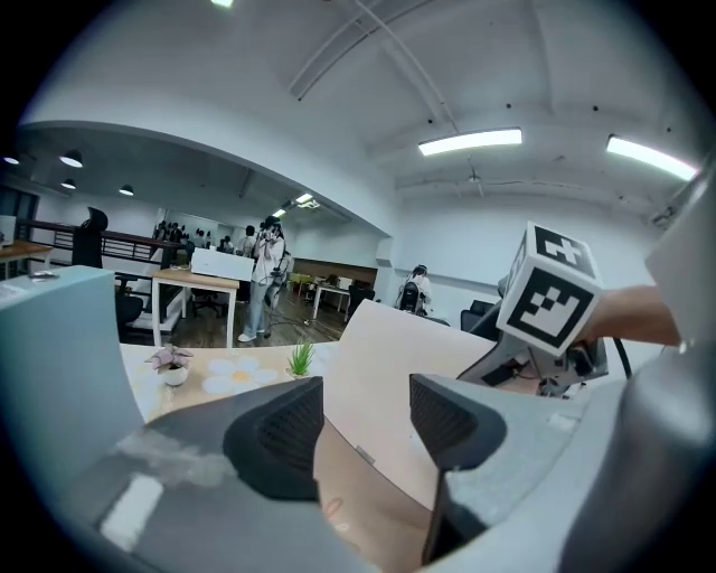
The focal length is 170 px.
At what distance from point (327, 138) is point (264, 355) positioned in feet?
9.579

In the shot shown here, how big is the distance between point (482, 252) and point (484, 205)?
0.858 m

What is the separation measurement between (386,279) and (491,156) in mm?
2882

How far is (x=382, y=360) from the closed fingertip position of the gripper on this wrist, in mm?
163

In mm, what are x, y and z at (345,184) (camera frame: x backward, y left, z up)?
(-2379, 297, 1692)

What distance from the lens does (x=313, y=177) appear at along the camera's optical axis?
2.031 m

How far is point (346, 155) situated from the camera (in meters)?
2.254

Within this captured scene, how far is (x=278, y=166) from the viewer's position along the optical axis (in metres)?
1.681

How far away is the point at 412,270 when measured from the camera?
3.163m

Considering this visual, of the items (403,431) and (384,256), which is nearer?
(403,431)

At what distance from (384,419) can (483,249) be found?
9.709 feet

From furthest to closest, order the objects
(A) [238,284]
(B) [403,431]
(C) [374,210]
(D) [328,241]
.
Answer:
(D) [328,241] > (C) [374,210] > (A) [238,284] > (B) [403,431]

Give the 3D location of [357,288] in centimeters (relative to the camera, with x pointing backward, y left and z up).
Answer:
(-298.1, 11.6, 5.9)

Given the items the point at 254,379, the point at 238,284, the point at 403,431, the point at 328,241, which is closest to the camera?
the point at 403,431

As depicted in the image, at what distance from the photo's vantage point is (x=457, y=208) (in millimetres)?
2642

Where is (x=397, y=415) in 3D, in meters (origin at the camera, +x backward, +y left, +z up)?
(-0.202, -0.047, -0.174)

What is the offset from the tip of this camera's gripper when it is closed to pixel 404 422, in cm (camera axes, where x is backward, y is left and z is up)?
(-8.3, -4.7, -12.6)

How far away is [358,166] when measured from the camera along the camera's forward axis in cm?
245.9

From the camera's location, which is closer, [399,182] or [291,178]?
[291,178]

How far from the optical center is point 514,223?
2014mm

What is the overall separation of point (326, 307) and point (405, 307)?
3.093m

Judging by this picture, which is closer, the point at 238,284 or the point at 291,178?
the point at 238,284

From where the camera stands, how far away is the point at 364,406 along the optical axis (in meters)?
0.236

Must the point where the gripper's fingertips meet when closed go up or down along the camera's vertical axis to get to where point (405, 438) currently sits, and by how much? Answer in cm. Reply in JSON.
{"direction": "down", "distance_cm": 14.3}

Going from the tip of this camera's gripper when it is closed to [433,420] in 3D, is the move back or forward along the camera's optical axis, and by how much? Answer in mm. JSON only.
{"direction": "back", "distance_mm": 27}

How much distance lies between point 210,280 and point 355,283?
2.247 m

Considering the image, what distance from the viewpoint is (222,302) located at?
2398 millimetres
